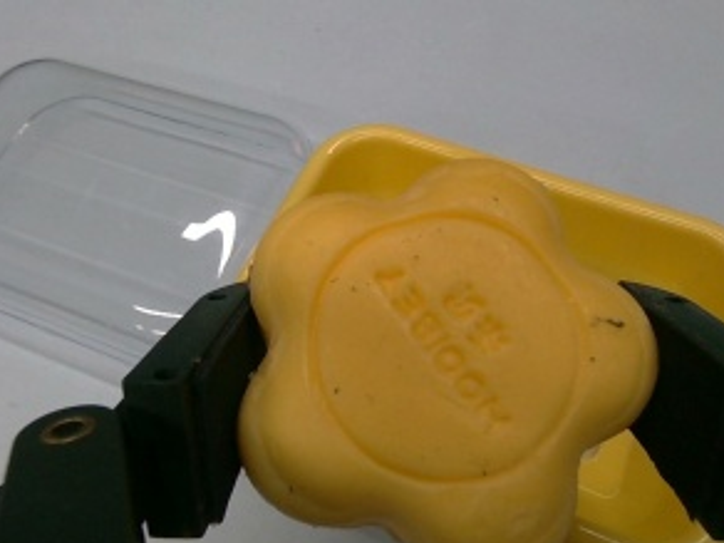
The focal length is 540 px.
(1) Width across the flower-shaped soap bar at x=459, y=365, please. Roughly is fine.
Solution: 56 millimetres.
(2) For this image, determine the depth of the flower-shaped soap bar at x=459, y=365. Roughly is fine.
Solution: 67 millimetres.
